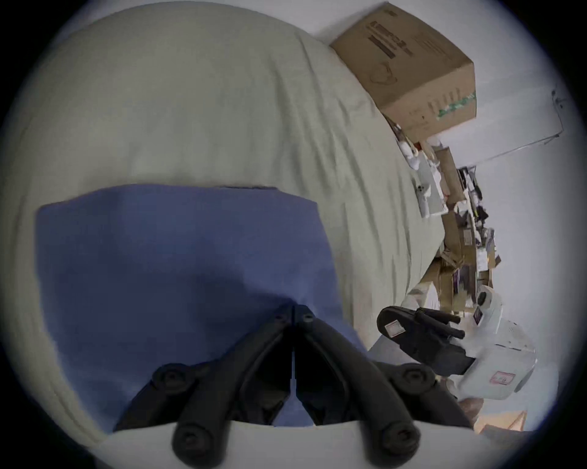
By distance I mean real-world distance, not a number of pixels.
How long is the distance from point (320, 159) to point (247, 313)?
18.8 centimetres

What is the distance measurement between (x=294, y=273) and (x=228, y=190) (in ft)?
0.273

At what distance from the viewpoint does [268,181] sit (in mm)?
155

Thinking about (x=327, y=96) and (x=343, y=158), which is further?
(x=327, y=96)

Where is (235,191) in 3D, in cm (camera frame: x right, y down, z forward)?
(-4.4, -3.4, 12.6)

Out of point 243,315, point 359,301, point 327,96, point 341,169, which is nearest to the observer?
point 243,315

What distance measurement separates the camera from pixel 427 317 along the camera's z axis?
13.3cm

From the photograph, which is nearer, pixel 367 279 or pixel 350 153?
pixel 367 279

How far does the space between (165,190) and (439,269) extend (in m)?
1.311

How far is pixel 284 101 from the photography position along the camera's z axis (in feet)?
0.631

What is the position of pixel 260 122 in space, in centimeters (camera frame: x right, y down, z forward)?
(-3.7, -12.4, 16.3)

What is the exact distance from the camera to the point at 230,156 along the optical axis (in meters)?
0.137

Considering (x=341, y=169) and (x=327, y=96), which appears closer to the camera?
(x=341, y=169)

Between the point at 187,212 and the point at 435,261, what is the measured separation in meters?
1.356

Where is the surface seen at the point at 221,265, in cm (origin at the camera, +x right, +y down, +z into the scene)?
(-4.9, 2.0, 11.1)

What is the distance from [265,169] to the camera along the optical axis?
15.5 cm

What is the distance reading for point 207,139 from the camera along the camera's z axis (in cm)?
12.7

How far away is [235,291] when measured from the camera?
11.2 centimetres

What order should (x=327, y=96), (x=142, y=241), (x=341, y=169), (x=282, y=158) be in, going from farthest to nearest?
(x=327, y=96), (x=341, y=169), (x=282, y=158), (x=142, y=241)

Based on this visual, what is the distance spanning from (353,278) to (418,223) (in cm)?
37.3

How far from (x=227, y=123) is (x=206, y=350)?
7.70 inches

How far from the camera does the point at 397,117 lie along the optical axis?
0.559 metres

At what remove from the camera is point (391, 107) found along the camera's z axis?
496 mm
